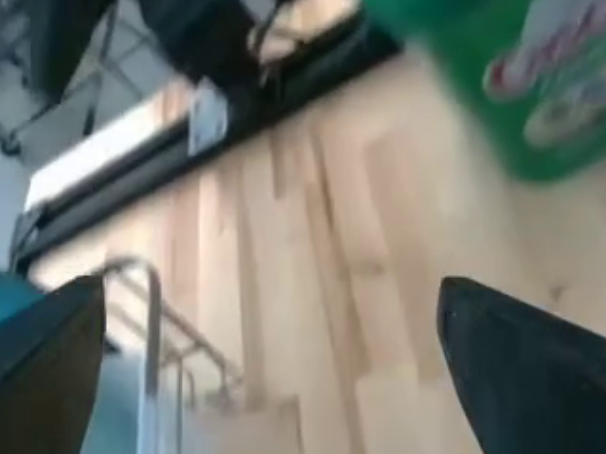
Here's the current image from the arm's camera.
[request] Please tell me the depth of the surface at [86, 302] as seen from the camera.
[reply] Around 9.0 cm.
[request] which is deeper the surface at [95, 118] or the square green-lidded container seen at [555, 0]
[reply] The more distant is the surface at [95, 118].
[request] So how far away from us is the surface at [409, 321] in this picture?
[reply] 42.5 cm.
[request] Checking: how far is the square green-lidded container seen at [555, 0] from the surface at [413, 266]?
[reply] About 19.7 cm, straight-line.
